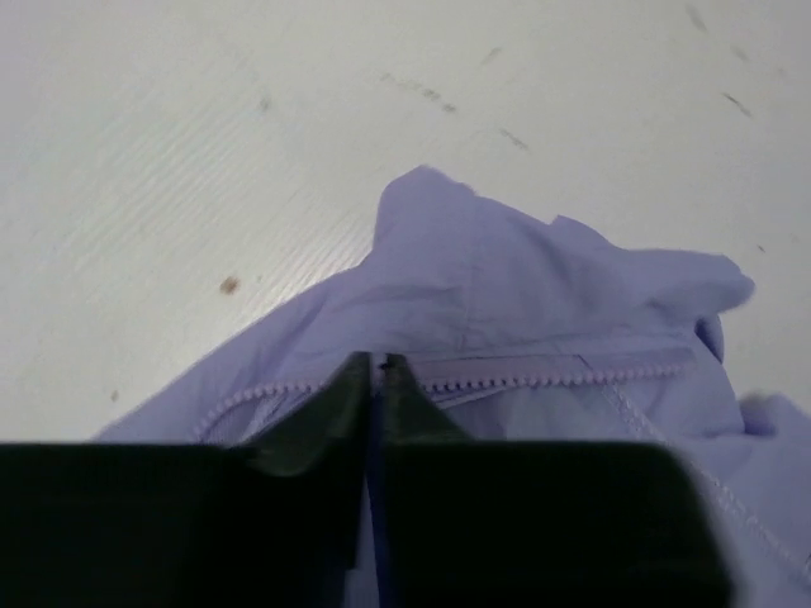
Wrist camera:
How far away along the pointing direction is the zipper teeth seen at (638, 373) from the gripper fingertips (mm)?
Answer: 12 millimeters
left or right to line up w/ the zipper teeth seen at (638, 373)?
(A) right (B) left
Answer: A
